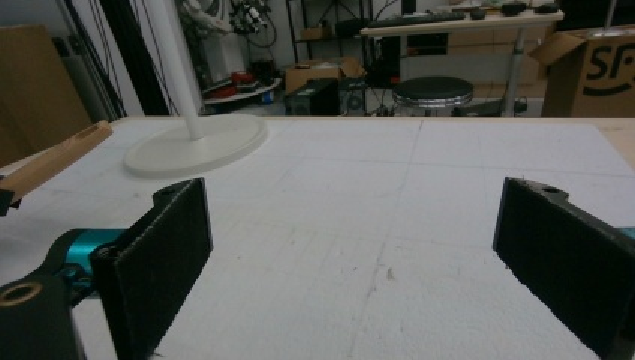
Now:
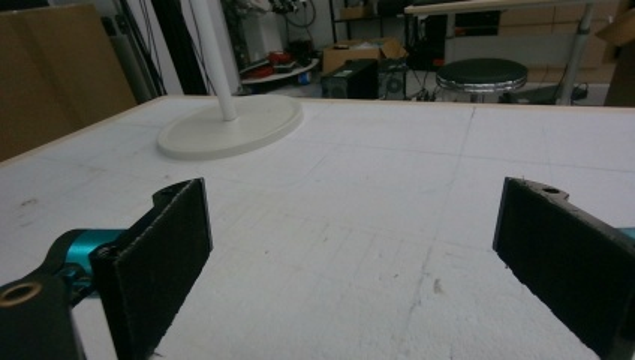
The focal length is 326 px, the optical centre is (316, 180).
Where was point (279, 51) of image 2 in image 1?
[241, 71]
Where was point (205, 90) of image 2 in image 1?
[168, 111]
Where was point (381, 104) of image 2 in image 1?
[339, 120]
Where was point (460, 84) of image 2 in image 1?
[414, 100]
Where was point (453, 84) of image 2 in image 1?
[408, 100]
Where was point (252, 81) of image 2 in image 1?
[215, 101]
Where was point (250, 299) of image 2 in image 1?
[226, 299]
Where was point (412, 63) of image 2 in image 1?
[371, 81]
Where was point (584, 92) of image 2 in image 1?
[524, 105]
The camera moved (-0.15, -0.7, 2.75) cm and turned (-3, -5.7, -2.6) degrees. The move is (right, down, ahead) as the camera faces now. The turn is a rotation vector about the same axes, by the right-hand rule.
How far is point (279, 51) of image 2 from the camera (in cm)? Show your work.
Match in image 1: (241, 71)
Lens distortion: small
Corrected for the turn = (241, 71) rotated by (3, 5.7, 2.6) degrees = (279, 51)
Parallax in x = 279 - 279 = 0 px, too small to triangulate
Estimated depth ~ 307.1 cm
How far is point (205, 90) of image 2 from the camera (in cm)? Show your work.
Match in image 1: (168, 111)
Lens distortion: small
Corrected for the turn = (168, 111) rotated by (3, 5.7, 2.6) degrees = (207, 90)
Parallax in x = 207 - 205 = 2 px, too small to triangulate
Estimated depth ~ 147.0 cm
